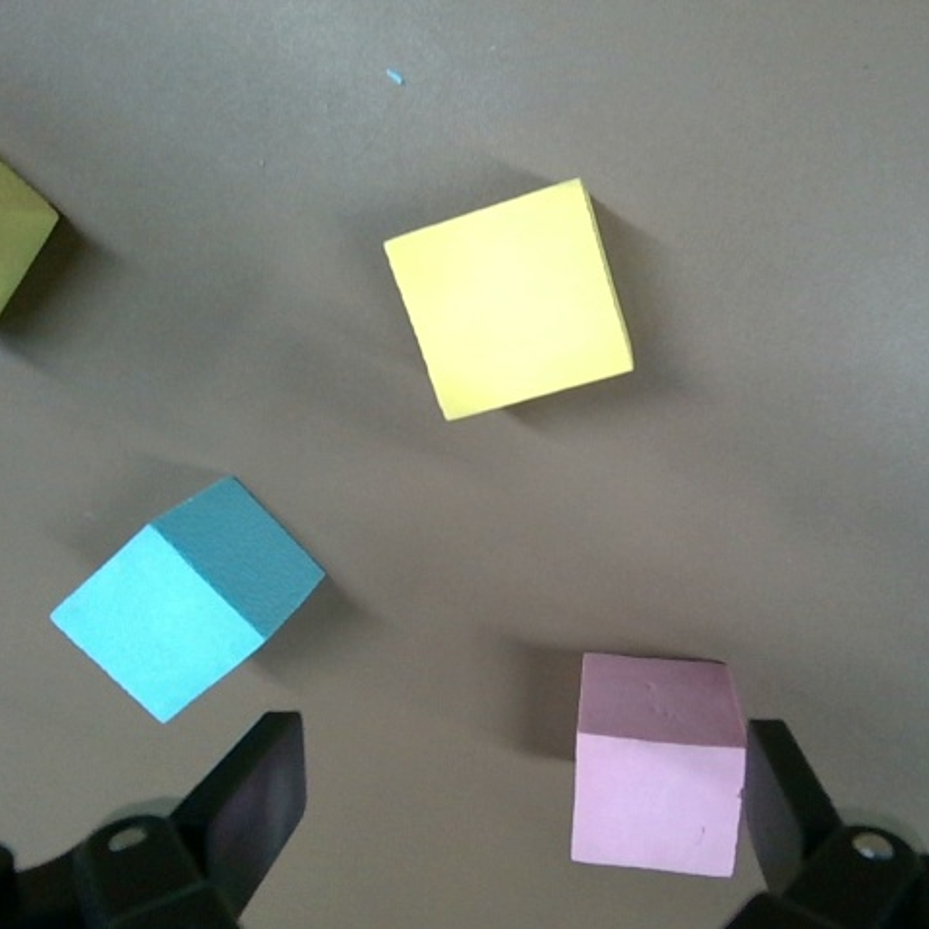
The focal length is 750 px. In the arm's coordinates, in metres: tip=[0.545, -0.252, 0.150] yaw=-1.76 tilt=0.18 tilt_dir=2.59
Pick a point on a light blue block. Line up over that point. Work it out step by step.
Light blue block: pixel (204, 585)
Where the gripper would land: (572, 524)
Offset right in the image ≈ -0.130 m
Offset up in the image ≈ -0.006 m
Image right, in the arm's axes = (cos(yaw), sin(yaw)) = (cos(-1.76), sin(-1.76)) = (-0.188, -0.982)
Image up, in the arm's axes = (-sin(yaw), cos(yaw)) = (0.982, -0.188)
Move = offset right × image right + offset up × image up = -0.130 × (-0.188, -0.982) + (-0.006) × (0.982, -0.188) = (0.019, 0.129) m
New position = tip + move = (0.545, -0.252) + (0.019, 0.129) = (0.564, -0.123) m
Distance to move = √(0.019² + 0.129²) = 0.130 m
Lined up to begin with (within 0.02 m)? 0.130 ≥ 0.02, so no
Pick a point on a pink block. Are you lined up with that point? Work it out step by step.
Pink block: pixel (659, 734)
Where the gripper would land: (572, 524)
Offset right in the image ≈ 0.035 m
Offset up in the image ≈ -0.066 m
Image right, in the arm's axes = (cos(yaw), sin(yaw)) = (cos(-1.76), sin(-1.76)) = (-0.188, -0.982)
Image up, in the arm's axes = (-sin(yaw), cos(yaw)) = (0.982, -0.188)
Move = offset right × image right + offset up × image up = 0.035 × (-0.188, -0.982) + (-0.066) × (0.982, -0.188) = (-0.071, -0.022) m
New position = tip + move = (0.545, -0.252) + (-0.071, -0.022) = (0.474, -0.274) m
Distance to move = √((-0.071)² + (-0.022)²) = 0.074 m
Lined up (within 0.02 m)? 0.074 ≥ 0.02, so no
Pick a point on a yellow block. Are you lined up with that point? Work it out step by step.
Yellow block: pixel (504, 285)
Where the gripper would land: (572, 524)
Offset right in the image ≈ -0.016 m
Offset up in the image ≈ 0.099 m
Image right, in the arm's axes = (cos(yaw), sin(yaw)) = (cos(-1.76), sin(-1.76)) = (-0.188, -0.982)
Image up, in the arm's axes = (-sin(yaw), cos(yaw)) = (0.982, -0.188)
Move = offset right × image right + offset up × image up = -0.016 × (-0.188, -0.982) + 0.099 × (0.982, -0.188) = (0.100, -0.003) m
New position = tip + move = (0.545, -0.252) + (0.100, -0.003) = (0.645, -0.255) m
Distance to move = √(0.100² + (-0.003)²) = 0.100 m
Lined up (within 0.02 m)? 0.100 ≥ 0.02, so no
